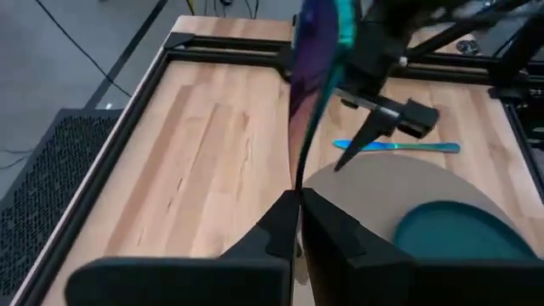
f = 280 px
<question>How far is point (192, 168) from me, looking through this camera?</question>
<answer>0.490 metres</answer>
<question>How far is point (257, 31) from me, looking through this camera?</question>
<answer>0.695 metres</answer>
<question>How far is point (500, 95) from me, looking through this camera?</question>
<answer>0.566 metres</answer>
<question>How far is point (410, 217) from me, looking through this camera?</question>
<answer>0.405 metres</answer>
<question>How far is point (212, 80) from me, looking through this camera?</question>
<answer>0.614 metres</answer>
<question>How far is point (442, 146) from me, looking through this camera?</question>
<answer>0.503 metres</answer>
